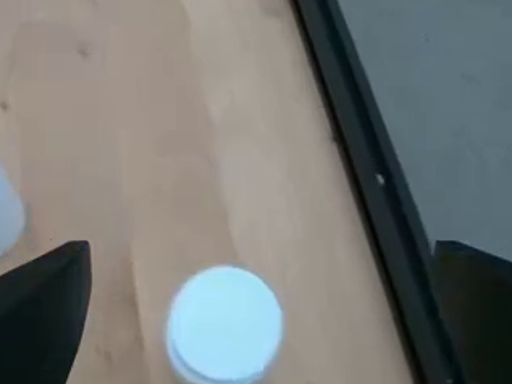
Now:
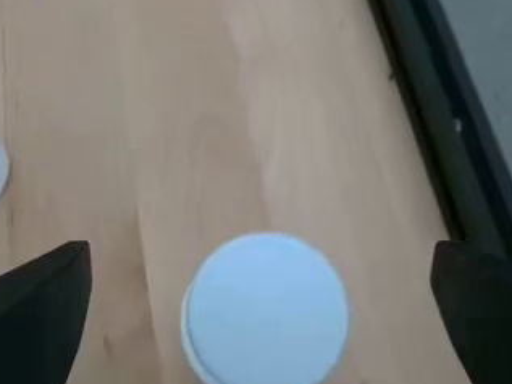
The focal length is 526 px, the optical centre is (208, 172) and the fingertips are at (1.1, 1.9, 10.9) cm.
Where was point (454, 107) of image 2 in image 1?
[377, 164]
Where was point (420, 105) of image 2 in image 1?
[353, 163]
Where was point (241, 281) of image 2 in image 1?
[208, 301]
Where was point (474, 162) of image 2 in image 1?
[392, 209]
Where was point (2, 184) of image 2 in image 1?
[21, 228]
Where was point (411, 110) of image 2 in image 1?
[347, 167]
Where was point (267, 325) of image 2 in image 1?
[227, 333]
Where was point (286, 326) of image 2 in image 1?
[240, 334]
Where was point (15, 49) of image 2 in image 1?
[29, 116]
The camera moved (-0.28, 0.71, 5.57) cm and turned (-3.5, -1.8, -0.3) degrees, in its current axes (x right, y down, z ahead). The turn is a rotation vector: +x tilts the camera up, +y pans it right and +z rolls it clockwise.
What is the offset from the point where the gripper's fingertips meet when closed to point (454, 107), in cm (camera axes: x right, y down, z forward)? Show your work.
In image 1: (377, 164)
Lens distortion: small
Without the rotation = (377, 164) rotated by (3.5, 1.8, 0.3) degrees = (396, 132)
Disparity in x = 396 - 454 = -58 px
Pixels from centre = 396 - 208 = 188 px
Depth = (focal length * move right - pixels from centre * move ahead) / disparity = (526 * (-0.28) - 188 * 5.57) / (-58) = (-147.28 - 1047.16) / (-58) = -1194.44 / (-58) = 20.6 cm
Right of the camera = (x - centre x) * depth / focal length = (454 - 208) * 20.6 / 526 = 9.6 cm
Down from the camera = (y - centre y) * depth / focal length = (107 - 172) * 20.6 / 526 = -2.5 cm
From the fingertips = (right, down, depth) - fingertips = (9.6, -2.5, 20.6) - (1.1, 1.9, 10.9) = (8.5, -4.4, 9.7) cm
Between the fingers? no
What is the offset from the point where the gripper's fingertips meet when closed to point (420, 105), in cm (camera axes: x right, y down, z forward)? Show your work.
In image 1: (353, 163)
Lens distortion: small
Without the rotation = (353, 163) rotated by (3.5, 1.8, 0.3) degrees = (372, 131)
Disparity in x = 372 - 420 = -48 px
Pixels from centre = 372 - 208 = 164 px
Depth = (focal length * move right - pixels from centre * move ahead) / disparity = (526 * (-0.28) - 164 * 5.57) / (-48) = (-147.28 - 913.48) / (-48) = -1060.76 / (-48) = 22.1 cm
Right of the camera = (x - centre x) * depth / focal length = (420 - 208) * 22.1 / 526 = 8.9 cm
Down from the camera = (y - centre y) * depth / focal length = (105 - 172) * 22.1 / 526 = -2.8 cm
From the fingertips = (right, down, depth) - fingertips = (8.9, -2.8, 22.1) - (1.1, 1.9, 10.9) = (7.8, -4.7, 11.2) cm
Between the fingers? no
